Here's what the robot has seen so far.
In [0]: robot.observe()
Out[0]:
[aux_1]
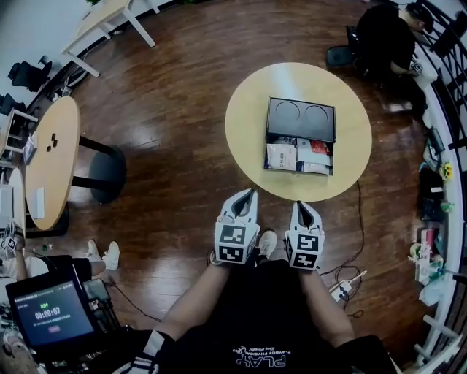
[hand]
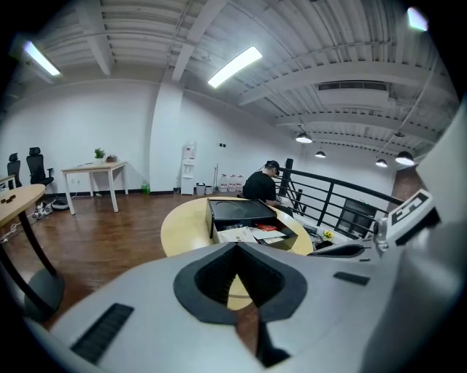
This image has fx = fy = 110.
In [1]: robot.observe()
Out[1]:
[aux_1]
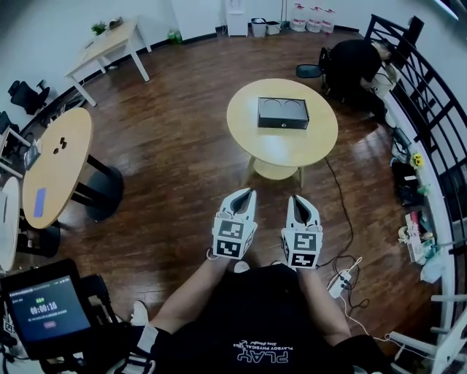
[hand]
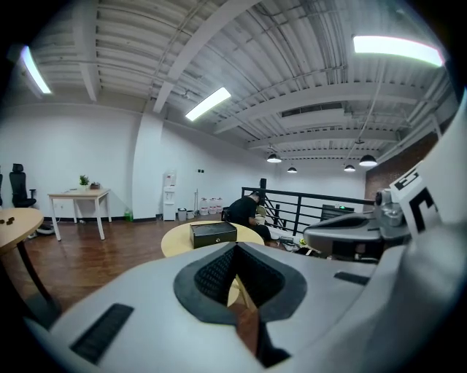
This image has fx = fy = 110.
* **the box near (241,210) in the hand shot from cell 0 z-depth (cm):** 39
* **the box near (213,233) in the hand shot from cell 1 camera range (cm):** 53
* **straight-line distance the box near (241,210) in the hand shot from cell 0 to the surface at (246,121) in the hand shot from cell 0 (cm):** 350
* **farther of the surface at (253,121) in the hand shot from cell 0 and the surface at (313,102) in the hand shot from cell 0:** surface at (253,121) in the hand shot from cell 0
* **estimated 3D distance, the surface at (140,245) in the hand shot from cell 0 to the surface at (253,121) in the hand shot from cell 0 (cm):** 400
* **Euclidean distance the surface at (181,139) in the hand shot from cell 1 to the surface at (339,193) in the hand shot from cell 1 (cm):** 681
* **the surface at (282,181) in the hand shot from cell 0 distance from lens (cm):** 297
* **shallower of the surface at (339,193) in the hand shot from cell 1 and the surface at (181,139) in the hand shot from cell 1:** surface at (181,139) in the hand shot from cell 1
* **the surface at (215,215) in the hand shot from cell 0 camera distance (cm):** 33
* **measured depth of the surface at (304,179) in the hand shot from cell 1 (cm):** 526
